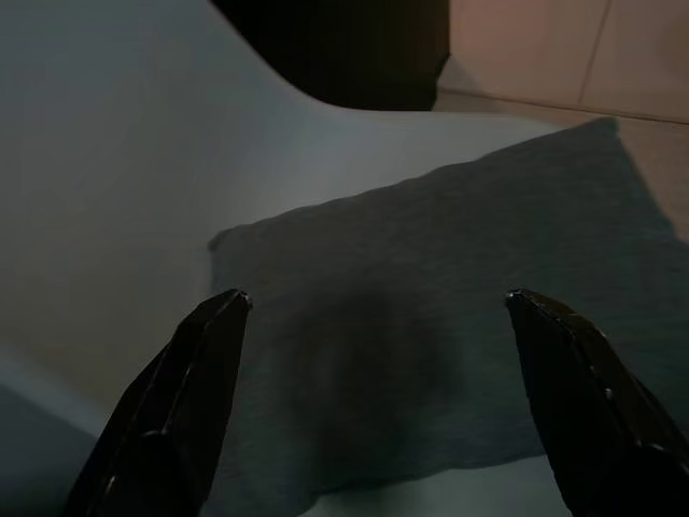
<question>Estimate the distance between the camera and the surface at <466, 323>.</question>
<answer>about 11.6 inches</answer>
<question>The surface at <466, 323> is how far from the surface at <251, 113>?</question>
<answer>about 12.0 inches</answer>
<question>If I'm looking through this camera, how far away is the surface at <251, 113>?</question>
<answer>about 17.7 inches</answer>
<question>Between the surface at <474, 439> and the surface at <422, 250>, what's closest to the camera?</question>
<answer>the surface at <474, 439></answer>
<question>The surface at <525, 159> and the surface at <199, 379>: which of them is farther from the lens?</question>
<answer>the surface at <525, 159></answer>
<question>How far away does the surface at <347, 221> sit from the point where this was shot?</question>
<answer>about 14.4 inches</answer>
